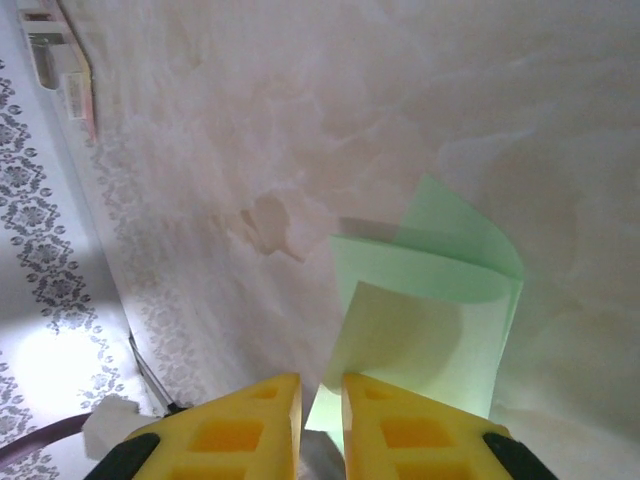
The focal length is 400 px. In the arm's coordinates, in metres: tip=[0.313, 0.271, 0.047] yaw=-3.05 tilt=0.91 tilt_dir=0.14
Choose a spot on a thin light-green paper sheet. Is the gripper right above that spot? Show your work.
Thin light-green paper sheet: at (430, 297)
Spot straight below the gripper: (330, 387)
Offset right in the image: about 0.006 m
Offset up in the image: about 0.017 m
Image right, in the arm's axes = (cos(yaw), sin(yaw)) = (cos(-3.05), sin(-3.05)) = (-0.996, -0.091)
Image up, in the arm's axes = (-sin(yaw), cos(yaw)) = (0.091, -0.996)
Move = offset right * image right + offset up * image up = 0.006 * (-0.996, -0.091) + 0.017 * (0.091, -0.996) = (-0.004, -0.017) m
Goal = tip + move = (0.313, 0.271) + (-0.004, -0.017) = (0.309, 0.254) m
Distance to move = sqrt((-0.004)^2 + (-0.017)^2) = 0.017 m
Lined up (within 0.02 m)? 0.017 < 0.02, so yes
